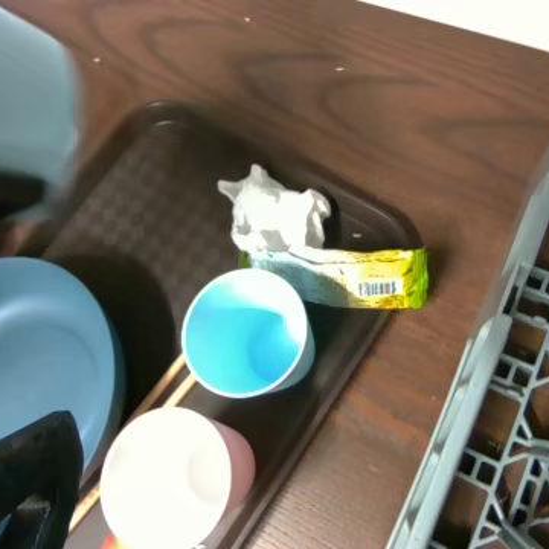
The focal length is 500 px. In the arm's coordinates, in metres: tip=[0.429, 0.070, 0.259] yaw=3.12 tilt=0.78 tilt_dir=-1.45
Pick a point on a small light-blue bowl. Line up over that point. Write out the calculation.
Small light-blue bowl: at (0, 356)
Where the gripper would land: (394, 450)
Error right in the picture: about -0.318 m
Error up in the picture: about 0.071 m
Picture right, in the arm's axes = (cos(yaw), sin(yaw)) = (cos(3.12), sin(3.12)) = (-1.000, 0.022)
Picture up, in the arm's axes = (-sin(yaw), cos(yaw)) = (-0.022, -1.000)
Move = error right * picture right + error up * picture up = -0.318 * (-1.000, 0.022) + 0.071 * (-0.022, -1.000) = (0.316, -0.078) m
Goal = tip + move = (0.429, 0.070) + (0.316, -0.078) = (0.745, -0.008) m
Length of the move = sqrt(0.316^2 + (-0.078)^2) = 0.325 m
Already lined up (within 0.02 m)? 0.325 >= 0.02, so no
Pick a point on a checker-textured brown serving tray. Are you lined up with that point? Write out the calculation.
Checker-textured brown serving tray: at (136, 237)
Where the gripper would land: (394, 450)
Error right in the picture: about -0.213 m
Error up in the picture: about 0.171 m
Picture right, in the arm's axes = (cos(yaw), sin(yaw)) = (cos(3.12), sin(3.12)) = (-1.000, 0.022)
Picture up, in the arm's axes = (-sin(yaw), cos(yaw)) = (-0.022, -1.000)
Move = error right * picture right + error up * picture up = -0.213 * (-1.000, 0.022) + 0.171 * (-0.022, -1.000) = (0.209, -0.176) m
Goal = tip + move = (0.429, 0.070) + (0.209, -0.176) = (0.638, -0.106) m
Length of the move = sqrt(0.209^2 + (-0.176)^2) = 0.273 m
Lined up (within 0.02 m)? 0.273 >= 0.02, so no
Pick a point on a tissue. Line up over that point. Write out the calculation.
Tissue: at (278, 214)
Where the gripper would land: (394, 450)
Error right in the picture: about -0.080 m
Error up in the picture: about 0.169 m
Picture right, in the arm's axes = (cos(yaw), sin(yaw)) = (cos(3.12), sin(3.12)) = (-1.000, 0.022)
Picture up, in the arm's axes = (-sin(yaw), cos(yaw)) = (-0.022, -1.000)
Move = error right * picture right + error up * picture up = -0.080 * (-1.000, 0.022) + 0.169 * (-0.022, -1.000) = (0.076, -0.171) m
Goal = tip + move = (0.429, 0.070) + (0.076, -0.171) = (0.505, -0.101) m
Length of the move = sqrt(0.076^2 + (-0.171)^2) = 0.187 m
Already lined up (within 0.02 m)? 0.187 >= 0.02, so no
